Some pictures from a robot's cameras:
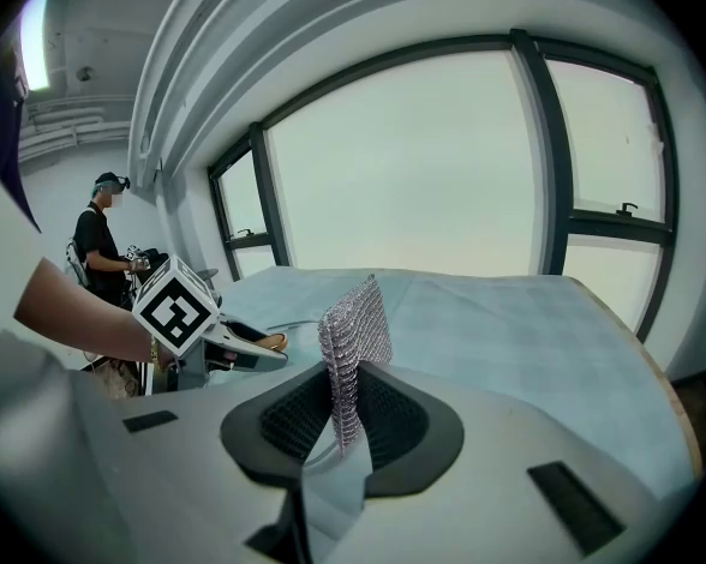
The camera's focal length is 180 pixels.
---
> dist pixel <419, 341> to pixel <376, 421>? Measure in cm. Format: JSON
{"value_cm": 26}
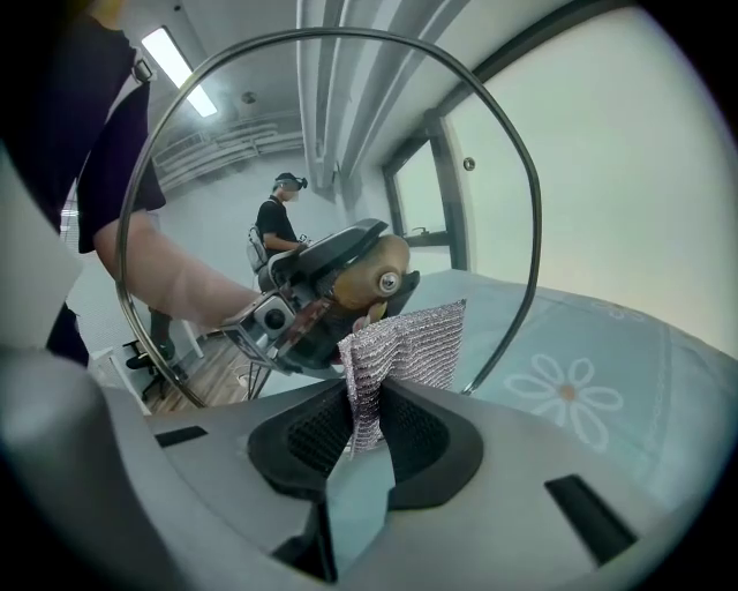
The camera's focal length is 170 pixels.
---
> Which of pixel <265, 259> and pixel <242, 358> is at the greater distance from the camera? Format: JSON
{"value": "pixel <242, 358>"}
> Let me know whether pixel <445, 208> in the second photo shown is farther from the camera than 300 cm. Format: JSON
{"value": false}
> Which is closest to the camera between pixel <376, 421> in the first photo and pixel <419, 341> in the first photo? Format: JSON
{"value": "pixel <376, 421> in the first photo"}
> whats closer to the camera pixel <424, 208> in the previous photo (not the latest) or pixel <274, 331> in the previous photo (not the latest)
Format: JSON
{"value": "pixel <274, 331> in the previous photo (not the latest)"}
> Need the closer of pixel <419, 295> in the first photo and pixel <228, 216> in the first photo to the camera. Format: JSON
{"value": "pixel <419, 295> in the first photo"}
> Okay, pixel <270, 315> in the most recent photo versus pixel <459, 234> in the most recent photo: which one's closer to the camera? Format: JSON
{"value": "pixel <270, 315> in the most recent photo"}
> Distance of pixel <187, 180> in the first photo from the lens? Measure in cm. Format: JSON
{"value_cm": 128}
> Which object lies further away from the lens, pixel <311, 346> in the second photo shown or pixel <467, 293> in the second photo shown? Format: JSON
{"value": "pixel <467, 293> in the second photo shown"}
